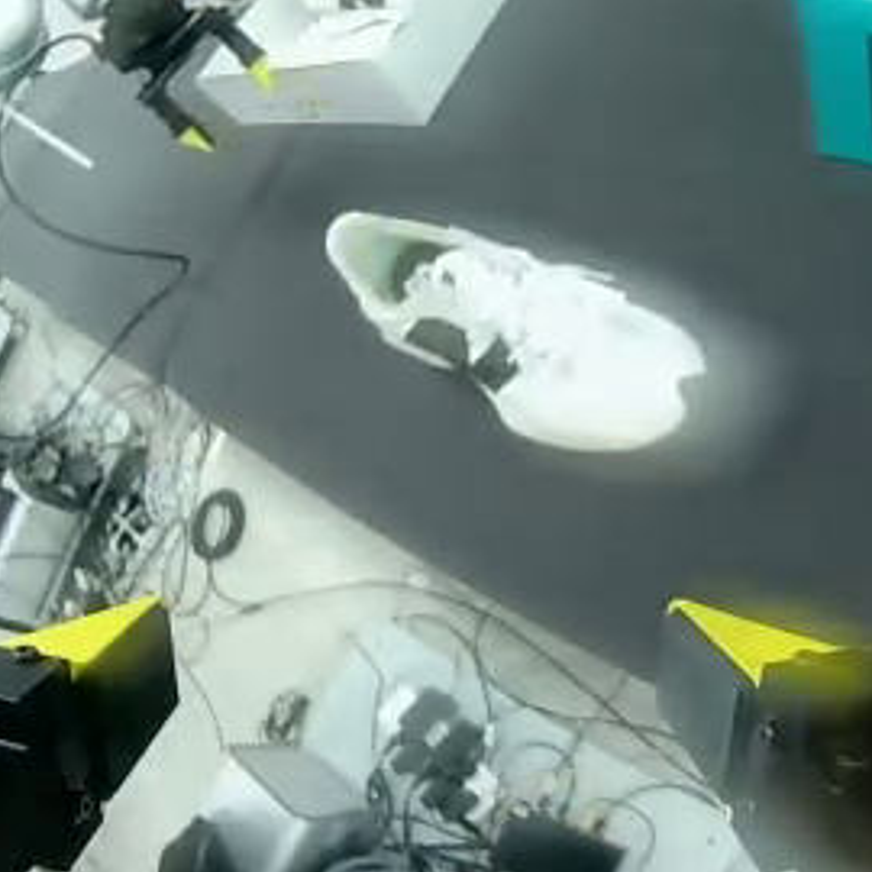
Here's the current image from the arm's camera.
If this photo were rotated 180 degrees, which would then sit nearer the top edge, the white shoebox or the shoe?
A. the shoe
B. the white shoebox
A
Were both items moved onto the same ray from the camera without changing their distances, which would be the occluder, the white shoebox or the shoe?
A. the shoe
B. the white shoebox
A
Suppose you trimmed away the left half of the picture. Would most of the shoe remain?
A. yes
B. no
A
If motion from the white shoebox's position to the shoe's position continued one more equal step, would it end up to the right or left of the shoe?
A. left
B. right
B
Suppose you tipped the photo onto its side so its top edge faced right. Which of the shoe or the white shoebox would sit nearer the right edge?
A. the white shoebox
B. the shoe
A
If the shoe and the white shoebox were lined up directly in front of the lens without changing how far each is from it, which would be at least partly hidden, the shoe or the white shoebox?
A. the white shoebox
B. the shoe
A
